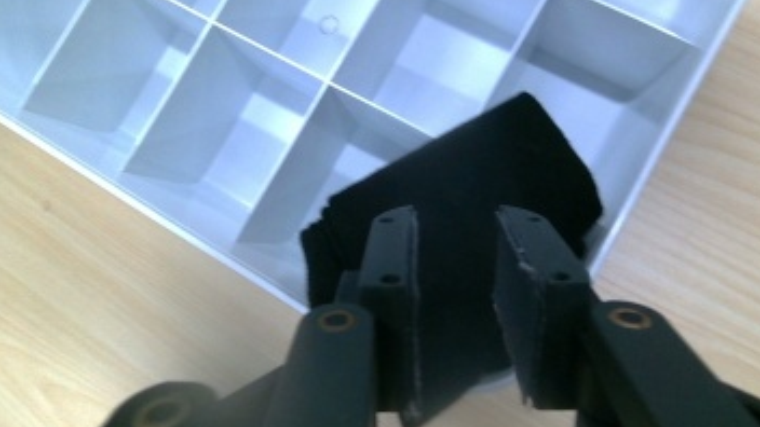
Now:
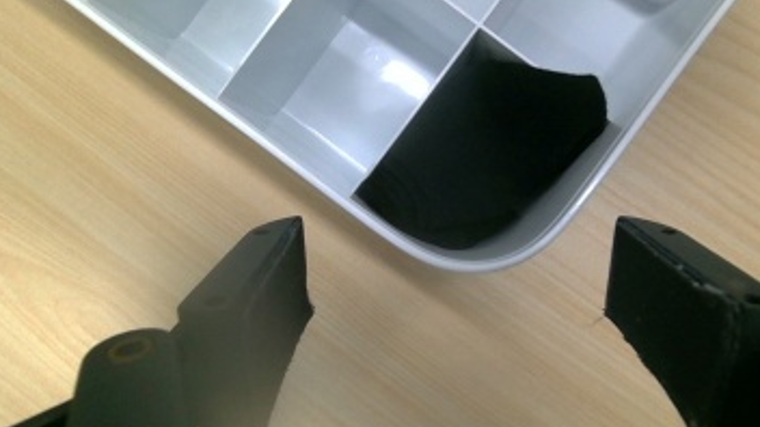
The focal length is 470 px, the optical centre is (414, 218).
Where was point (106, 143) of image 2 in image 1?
[140, 275]
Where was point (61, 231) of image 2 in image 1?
[103, 359]
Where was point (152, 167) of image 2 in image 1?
[180, 293]
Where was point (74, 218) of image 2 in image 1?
[114, 346]
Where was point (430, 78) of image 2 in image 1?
hidden
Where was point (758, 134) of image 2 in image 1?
[754, 211]
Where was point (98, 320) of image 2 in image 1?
out of view
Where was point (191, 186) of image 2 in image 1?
[214, 309]
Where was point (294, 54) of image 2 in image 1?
[296, 188]
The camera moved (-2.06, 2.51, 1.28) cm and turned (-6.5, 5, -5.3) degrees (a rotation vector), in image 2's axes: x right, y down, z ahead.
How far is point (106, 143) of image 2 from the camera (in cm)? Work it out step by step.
In image 1: (140, 275)
Lens distortion: small
With the camera's turn undone = (140, 275) rotated by (6.5, -5, 5.3) degrees = (81, 194)
Shift in y = 194 - 143 = 51 px
Pixels from centre = 194 - 218 = -24 px
Depth = (focal length * move down - pixels from centre * move ahead) / shift = (470 * 2.51 - (-24) * 1.28) / 51 = (1179.7 - (-30.72)) / 51 = 1210.42 / 51 = 23.7 cm
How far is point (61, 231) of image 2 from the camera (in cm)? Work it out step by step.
In image 1: (103, 359)
Lens distortion: small
With the camera's turn undone = (103, 359) rotated by (6.5, -5, 5.3) degrees = (39, 278)
Shift in y = 278 - 231 = 47 px
Pixels from centre = 278 - 218 = 60 px
Depth = (focal length * move down - pixels from centre * move ahead) / shift = (470 * 2.51 - 60 * 1.28) / 47 = (1179.7 - 76.8) / 47 = 1102.9 / 47 = 23.5 cm
